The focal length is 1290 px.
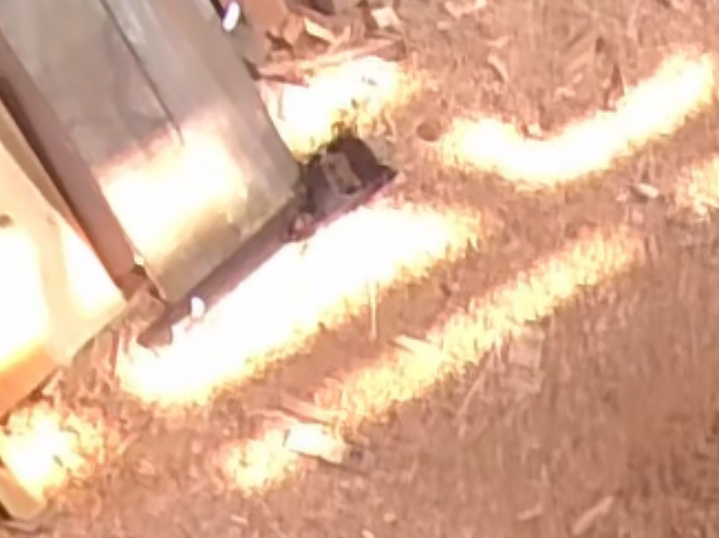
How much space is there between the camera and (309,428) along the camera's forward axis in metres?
1.327

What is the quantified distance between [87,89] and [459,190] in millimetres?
437

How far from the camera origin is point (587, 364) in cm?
136.9

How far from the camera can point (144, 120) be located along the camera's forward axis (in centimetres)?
135.9

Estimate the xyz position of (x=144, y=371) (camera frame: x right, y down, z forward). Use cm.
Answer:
(-23.6, 11.2, 142.2)

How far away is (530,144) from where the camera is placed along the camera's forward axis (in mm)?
1493

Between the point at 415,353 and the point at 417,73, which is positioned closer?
the point at 415,353

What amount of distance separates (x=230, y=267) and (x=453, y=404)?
1.036 feet

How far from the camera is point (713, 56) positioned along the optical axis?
1.562 metres

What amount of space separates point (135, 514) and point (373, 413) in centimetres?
26.0

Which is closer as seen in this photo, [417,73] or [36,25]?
[36,25]

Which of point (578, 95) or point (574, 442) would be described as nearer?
point (574, 442)

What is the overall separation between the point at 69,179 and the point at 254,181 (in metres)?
0.204

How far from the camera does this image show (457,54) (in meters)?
1.608

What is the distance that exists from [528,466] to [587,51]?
1.799ft

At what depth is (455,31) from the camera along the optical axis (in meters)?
1.653

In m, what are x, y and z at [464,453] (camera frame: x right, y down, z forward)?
(0.108, 0.189, 1.331)

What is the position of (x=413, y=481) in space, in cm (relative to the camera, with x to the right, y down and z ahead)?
(5.5, 21.6, 131.7)

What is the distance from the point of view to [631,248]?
143.3 centimetres

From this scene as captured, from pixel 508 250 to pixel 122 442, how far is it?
470 mm

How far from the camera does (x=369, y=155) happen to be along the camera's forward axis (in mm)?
1514

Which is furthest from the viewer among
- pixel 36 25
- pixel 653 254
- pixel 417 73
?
pixel 417 73

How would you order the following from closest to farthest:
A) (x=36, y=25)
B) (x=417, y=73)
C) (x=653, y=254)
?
(x=36, y=25), (x=653, y=254), (x=417, y=73)
